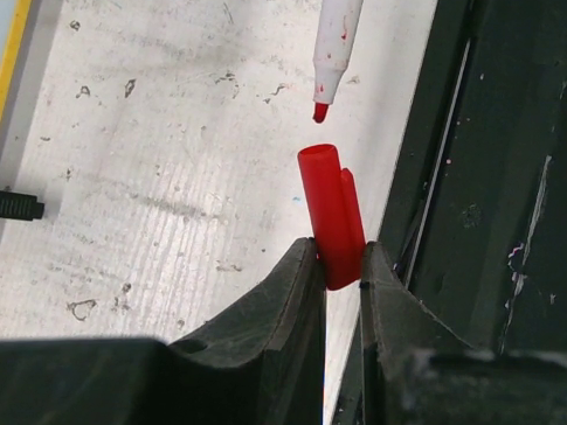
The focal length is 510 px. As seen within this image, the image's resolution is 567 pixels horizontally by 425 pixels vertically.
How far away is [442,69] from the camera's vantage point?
11.67 inches

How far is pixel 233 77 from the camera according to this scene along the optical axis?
293 millimetres

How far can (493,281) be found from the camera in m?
0.29

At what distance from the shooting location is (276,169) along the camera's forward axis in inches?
11.48

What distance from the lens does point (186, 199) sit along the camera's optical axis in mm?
290

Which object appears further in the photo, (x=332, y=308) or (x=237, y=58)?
(x=237, y=58)

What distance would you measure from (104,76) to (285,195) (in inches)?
4.67

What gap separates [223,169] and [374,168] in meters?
0.09

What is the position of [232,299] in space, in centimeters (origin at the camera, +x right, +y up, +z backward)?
(-2.7, -4.8, -28.9)

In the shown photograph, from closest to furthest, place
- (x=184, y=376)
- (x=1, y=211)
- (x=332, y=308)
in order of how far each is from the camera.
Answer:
(x=184, y=376), (x=332, y=308), (x=1, y=211)

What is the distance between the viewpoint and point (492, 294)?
11.45 inches

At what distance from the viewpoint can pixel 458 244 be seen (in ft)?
0.96

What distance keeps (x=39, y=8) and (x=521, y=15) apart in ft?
0.92

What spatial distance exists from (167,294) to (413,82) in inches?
7.33

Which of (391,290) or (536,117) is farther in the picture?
(536,117)

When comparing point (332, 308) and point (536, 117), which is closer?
point (332, 308)

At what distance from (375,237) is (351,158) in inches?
1.91

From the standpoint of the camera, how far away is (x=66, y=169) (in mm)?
290

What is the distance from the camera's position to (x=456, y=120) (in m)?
0.29

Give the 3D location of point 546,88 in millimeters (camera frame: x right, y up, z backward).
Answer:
(165, 78, -295)

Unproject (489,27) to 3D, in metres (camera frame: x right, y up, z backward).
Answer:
(0.128, 0.116, -0.296)

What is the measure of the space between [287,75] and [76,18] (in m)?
0.12

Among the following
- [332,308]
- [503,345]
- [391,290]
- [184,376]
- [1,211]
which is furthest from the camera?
[503,345]
